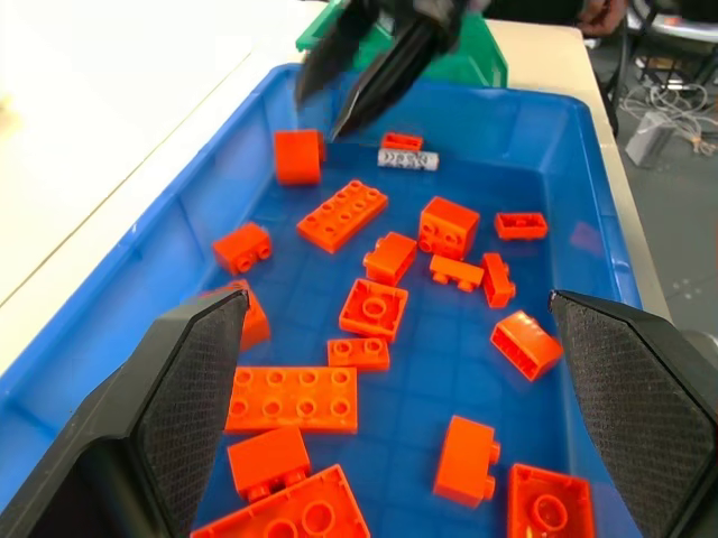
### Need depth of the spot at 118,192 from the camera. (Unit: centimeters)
31.0 centimeters.

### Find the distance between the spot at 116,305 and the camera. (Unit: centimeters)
19.3 centimeters.

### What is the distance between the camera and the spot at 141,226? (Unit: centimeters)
20.5 centimeters.

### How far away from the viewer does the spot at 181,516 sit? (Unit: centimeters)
6.6 centimeters.

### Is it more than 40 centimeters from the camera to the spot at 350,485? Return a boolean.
False

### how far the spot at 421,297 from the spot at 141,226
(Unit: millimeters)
149 millimeters.

